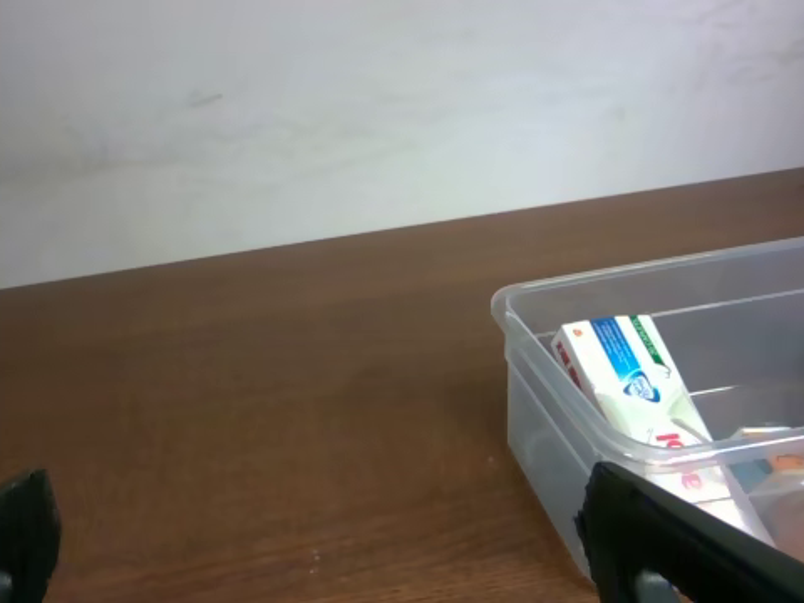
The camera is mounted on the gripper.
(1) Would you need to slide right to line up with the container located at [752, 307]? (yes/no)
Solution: yes
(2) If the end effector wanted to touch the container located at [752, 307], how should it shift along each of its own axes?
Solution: 253 millimetres right, 70 millimetres down, 214 millimetres forward
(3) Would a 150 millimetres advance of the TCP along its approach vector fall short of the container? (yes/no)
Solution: yes
